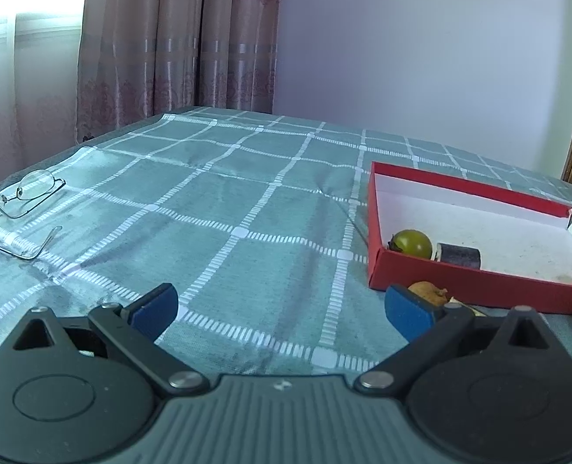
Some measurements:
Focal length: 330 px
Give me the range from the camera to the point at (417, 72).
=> Approximately 1007 mm.
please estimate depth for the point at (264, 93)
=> Approximately 1299 mm.
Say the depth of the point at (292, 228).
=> Approximately 281 mm.
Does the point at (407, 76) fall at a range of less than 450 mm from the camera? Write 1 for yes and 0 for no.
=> 0
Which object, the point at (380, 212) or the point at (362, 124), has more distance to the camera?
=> The point at (362, 124).
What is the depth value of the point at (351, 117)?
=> Approximately 1206 mm.
